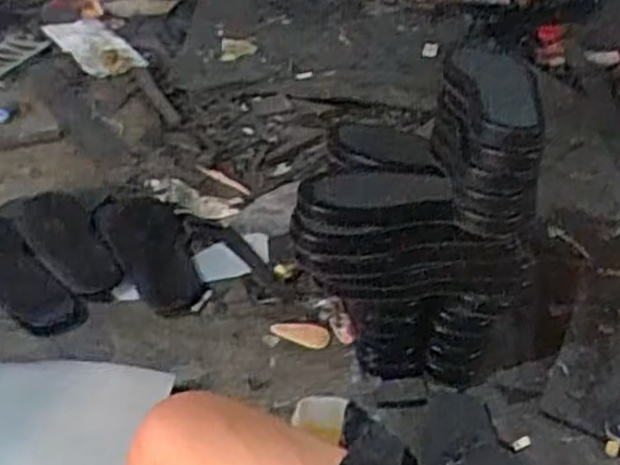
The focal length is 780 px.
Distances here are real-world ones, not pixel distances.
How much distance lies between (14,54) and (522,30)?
1064 mm

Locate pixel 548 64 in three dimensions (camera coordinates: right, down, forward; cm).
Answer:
(48.4, -34.2, 158.5)

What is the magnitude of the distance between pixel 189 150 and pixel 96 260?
0.33m

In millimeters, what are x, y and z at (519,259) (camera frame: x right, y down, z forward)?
(235, 31, 873)

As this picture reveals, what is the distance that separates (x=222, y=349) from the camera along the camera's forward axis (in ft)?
3.11

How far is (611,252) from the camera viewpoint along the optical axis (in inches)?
41.52

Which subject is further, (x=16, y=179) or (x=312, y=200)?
(x=16, y=179)

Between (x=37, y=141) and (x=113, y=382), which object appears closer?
(x=113, y=382)

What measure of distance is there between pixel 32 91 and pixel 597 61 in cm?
110.7

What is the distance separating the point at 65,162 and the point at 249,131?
0.31m

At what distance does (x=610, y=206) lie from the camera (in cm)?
124.4

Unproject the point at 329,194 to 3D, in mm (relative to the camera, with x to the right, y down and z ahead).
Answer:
(21, -40, 825)

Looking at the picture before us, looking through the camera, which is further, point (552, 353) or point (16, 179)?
point (16, 179)

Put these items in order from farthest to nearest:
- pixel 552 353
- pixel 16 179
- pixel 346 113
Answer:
pixel 346 113 → pixel 16 179 → pixel 552 353

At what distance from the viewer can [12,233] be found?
1.09 m

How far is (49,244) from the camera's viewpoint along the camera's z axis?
1073 millimetres

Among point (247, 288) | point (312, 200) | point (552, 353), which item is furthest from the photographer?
point (247, 288)

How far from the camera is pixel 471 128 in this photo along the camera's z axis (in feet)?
2.69

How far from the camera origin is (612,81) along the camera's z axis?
4.938 feet

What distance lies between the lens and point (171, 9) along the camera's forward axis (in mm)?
1777

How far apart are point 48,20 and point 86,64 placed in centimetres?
18.4

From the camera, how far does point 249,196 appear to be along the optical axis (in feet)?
3.97

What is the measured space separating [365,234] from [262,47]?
34.47 inches
